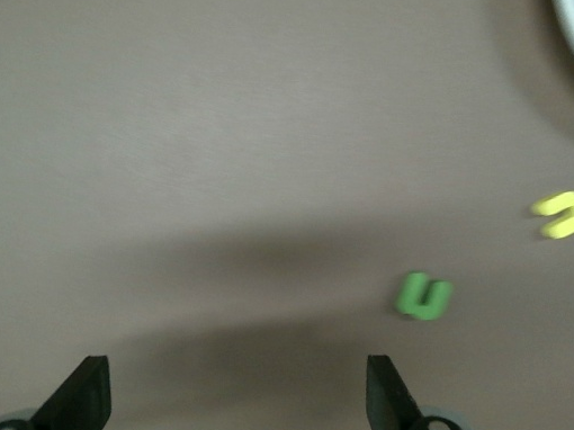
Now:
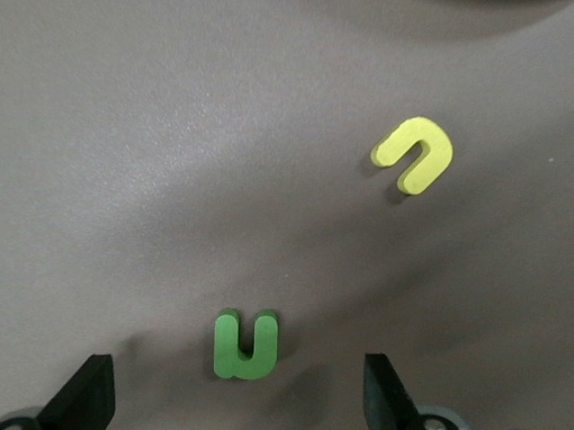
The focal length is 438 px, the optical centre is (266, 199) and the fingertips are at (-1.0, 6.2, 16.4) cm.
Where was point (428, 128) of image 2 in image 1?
out of view
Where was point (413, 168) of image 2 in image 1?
[559, 222]
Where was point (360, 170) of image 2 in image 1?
[520, 213]
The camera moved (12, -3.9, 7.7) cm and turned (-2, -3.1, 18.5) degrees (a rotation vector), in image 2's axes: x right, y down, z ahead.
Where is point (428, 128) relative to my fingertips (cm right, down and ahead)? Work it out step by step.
Match in image 1: out of view, so can't triangulate
Estimated depth: about 15.6 cm
Right of the camera = (x - centre x) * depth / focal length = (428 - 266) * 15.6 / 438 = 5.8 cm
Down from the camera = (y - centre y) * depth / focal length = (128 - 199) * 15.6 / 438 = -2.5 cm
From the fingertips = (right, down, depth) - fingertips = (5.8, -2.5, 15.6) - (-1.0, 6.2, 16.4) = (6.8, -8.7, -0.8) cm
Between the fingers? no
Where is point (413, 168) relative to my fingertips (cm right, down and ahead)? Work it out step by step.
Match in image 1: (559, 222)
Lens distortion: small
Without the rotation = (559, 222) rotated by (2, 3.1, -18.5) degrees = (584, 106)
Disparity in x = 584 - 413 = 171 px
Pixels from centre = 584 - 266 = 318 px
Depth = (focal length * move right - pixels from centre * move ahead) / disparity = (438 * 12 - 318 * 7.7) / 171 = (5256 - 2448.6) / 171 = 2807.4 / 171 = 16.4 cm
Right of the camera = (x - centre x) * depth / focal length = (413 - 266) * 16.4 / 438 = 5.5 cm
Down from the camera = (y - centre y) * depth / focal length = (168 - 199) * 16.4 / 438 = -1.2 cm
From the fingertips = (right, down, depth) - fingertips = (5.5, -1.2, 16.4) - (-1.0, 6.2, 16.4) = (6.5, -7.4, 0.0) cm
Between the fingers? no
